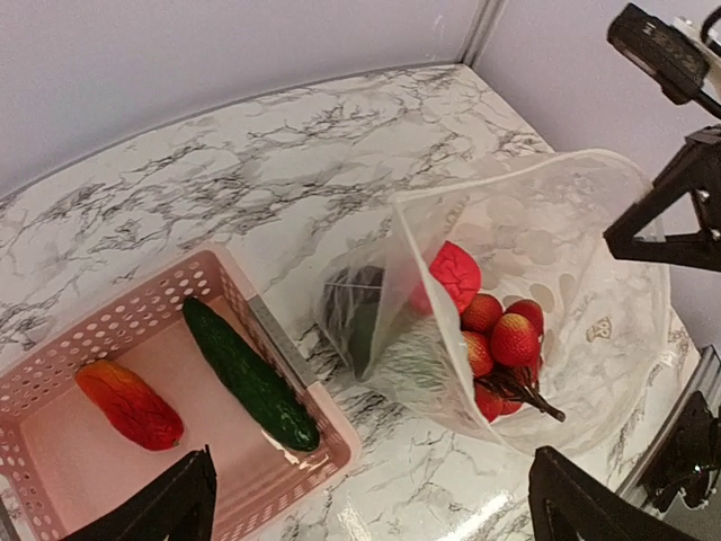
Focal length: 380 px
### If the robot picked up the green cucumber, which horizontal direction would it need to carry it to reach the pink basket at pixel (69, 467)?
1: left
2: right
1: left

### I need the gripper to get closer to the pink basket at pixel (69, 467). In the image, should it go down or up?
1: up
2: down
2: down

